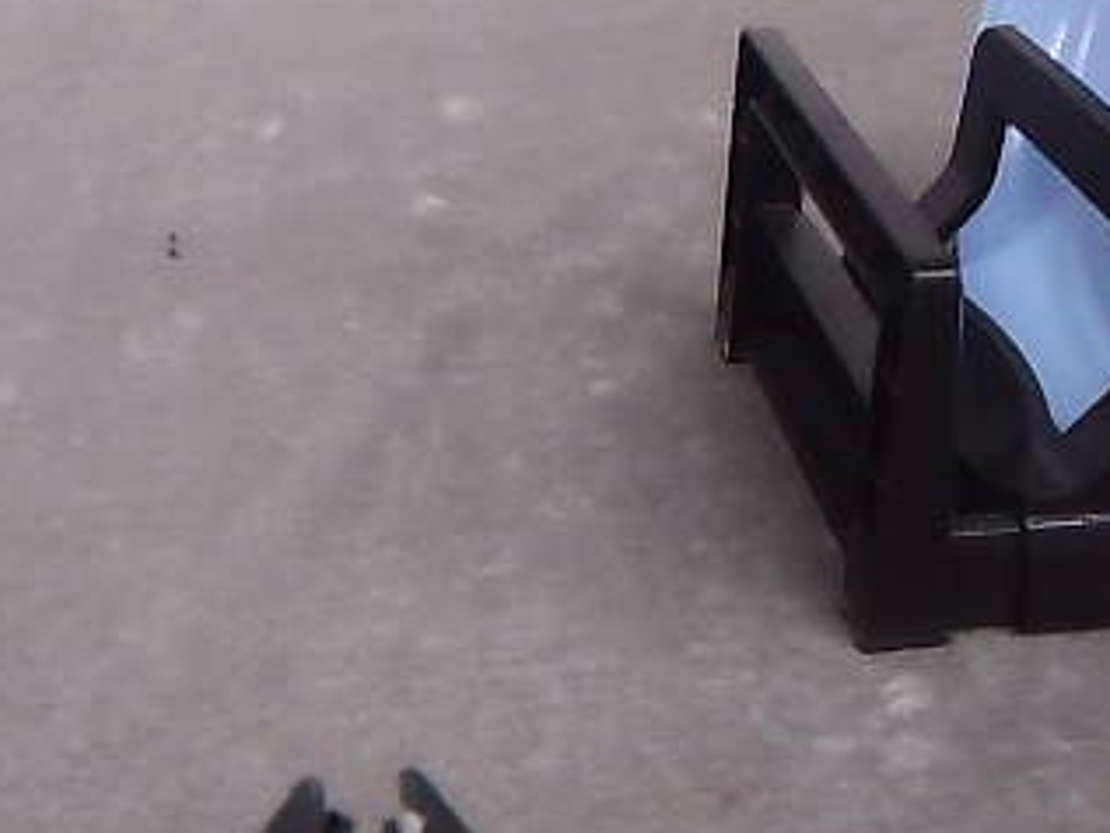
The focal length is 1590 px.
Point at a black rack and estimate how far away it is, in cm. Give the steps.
Pixel: (971, 512)
Edge pixels: (1044, 54), (1097, 626)
Size in pixels = sqrt((1097 - 1044)^2 + (626 - 54)^2) = 574 px
Actual size: about 11.7 cm
Distance = focal length * actual size / size in pixels = 1590 * 11.7 / 574 = 32.4 cm
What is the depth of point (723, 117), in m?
0.514
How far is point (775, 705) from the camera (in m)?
0.291
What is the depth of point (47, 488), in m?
0.368
